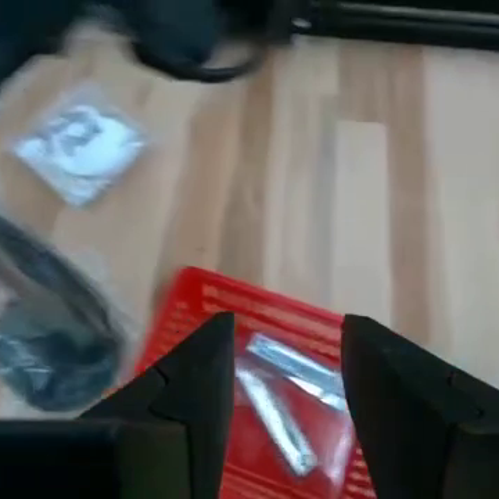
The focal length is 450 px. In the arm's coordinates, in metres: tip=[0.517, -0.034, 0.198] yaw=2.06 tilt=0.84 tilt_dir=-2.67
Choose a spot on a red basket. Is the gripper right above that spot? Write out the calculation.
Red basket: pixel (207, 293)
Where the gripper would land: (256, 425)
Gap right in the picture ≈ -0.032 m
Gap up in the picture ≈ 0.077 m
Picture right, in the arm's axes = (cos(yaw), sin(yaw)) = (cos(2.06), sin(2.06)) = (-0.470, 0.883)
Picture up, in the arm's axes = (-sin(yaw), cos(yaw)) = (-0.883, -0.470)
Move = gap right * picture right + gap up * picture up = -0.032 * (-0.470, 0.883) + 0.077 * (-0.883, -0.470) = (-0.053, -0.064) m
Target = tip + move = (0.517, -0.034) + (-0.053, -0.064) = (0.464, -0.098) m
Length of the move = sqrt((-0.053)^2 + (-0.064)^2) = 0.083 m
Lined up (within 0.02 m)? 0.083 >= 0.02, so no
